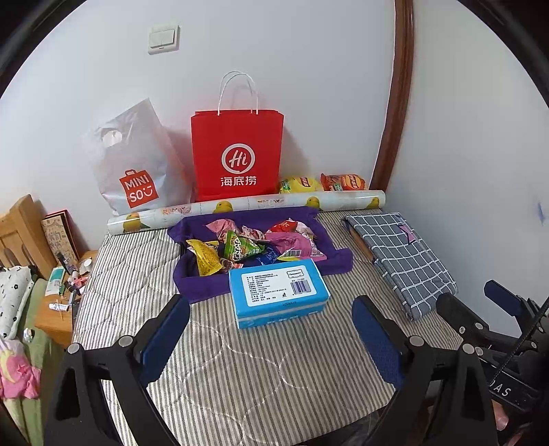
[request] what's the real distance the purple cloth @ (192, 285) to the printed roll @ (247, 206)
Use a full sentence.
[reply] The distance from the purple cloth @ (192, 285) to the printed roll @ (247, 206) is 10.3 inches.
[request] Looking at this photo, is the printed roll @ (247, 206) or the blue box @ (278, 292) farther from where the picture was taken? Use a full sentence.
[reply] Out of the printed roll @ (247, 206) and the blue box @ (278, 292), the one further from the camera is the printed roll.
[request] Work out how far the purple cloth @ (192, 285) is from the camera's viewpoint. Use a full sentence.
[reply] The purple cloth @ (192, 285) sits 13.9 inches from the camera.
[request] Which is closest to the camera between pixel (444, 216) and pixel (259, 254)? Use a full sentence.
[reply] In this photo, of pixel (444, 216) and pixel (259, 254), the one closer to the camera is pixel (259, 254).
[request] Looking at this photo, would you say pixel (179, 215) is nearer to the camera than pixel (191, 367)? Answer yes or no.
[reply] no
